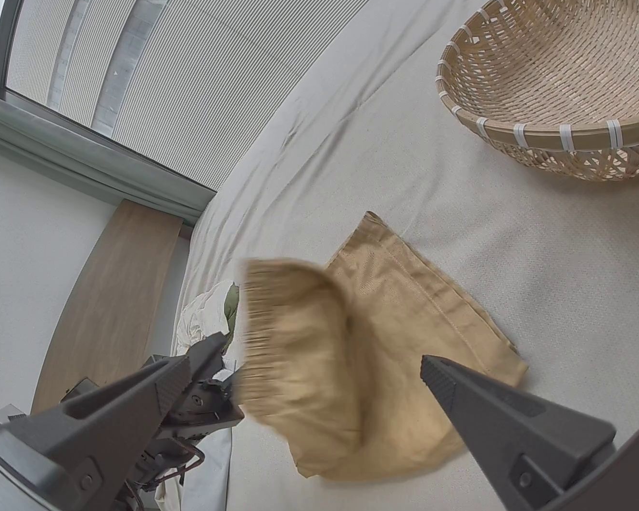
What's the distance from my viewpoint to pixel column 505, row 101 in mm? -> Seen from the camera, pixel column 505, row 101 lies at a depth of 206 mm.
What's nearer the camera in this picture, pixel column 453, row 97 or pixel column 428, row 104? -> Between pixel column 428, row 104 and pixel column 453, row 97, the nearer to the camera turns out to be pixel column 453, row 97.
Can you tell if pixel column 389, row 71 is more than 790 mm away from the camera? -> no
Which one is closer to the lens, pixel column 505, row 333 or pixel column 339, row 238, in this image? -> Of the two, pixel column 505, row 333 and pixel column 339, row 238, the one nearest the camera is pixel column 505, row 333.
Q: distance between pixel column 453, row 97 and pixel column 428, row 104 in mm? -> The distance of pixel column 453, row 97 from pixel column 428, row 104 is about 121 mm.
